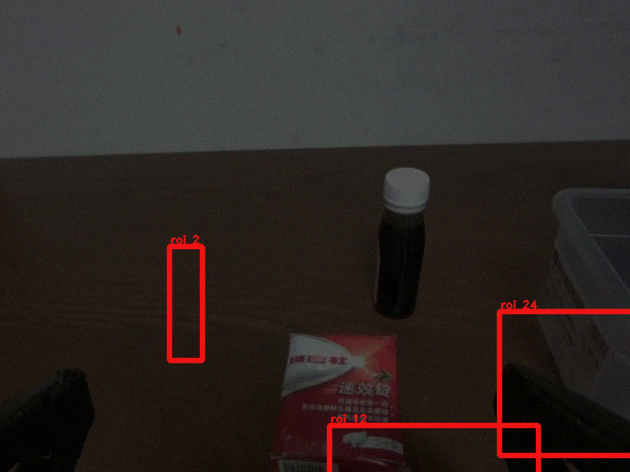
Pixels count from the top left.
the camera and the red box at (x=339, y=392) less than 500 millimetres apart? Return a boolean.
True
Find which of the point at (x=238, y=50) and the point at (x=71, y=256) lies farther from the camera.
The point at (x=238, y=50)
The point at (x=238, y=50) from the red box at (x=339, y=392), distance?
451 millimetres
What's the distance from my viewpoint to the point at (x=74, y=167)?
577 millimetres
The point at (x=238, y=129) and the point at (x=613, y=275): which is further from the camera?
The point at (x=238, y=129)
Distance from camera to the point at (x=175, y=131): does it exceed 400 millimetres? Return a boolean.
True
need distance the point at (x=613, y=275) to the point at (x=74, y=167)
616 millimetres
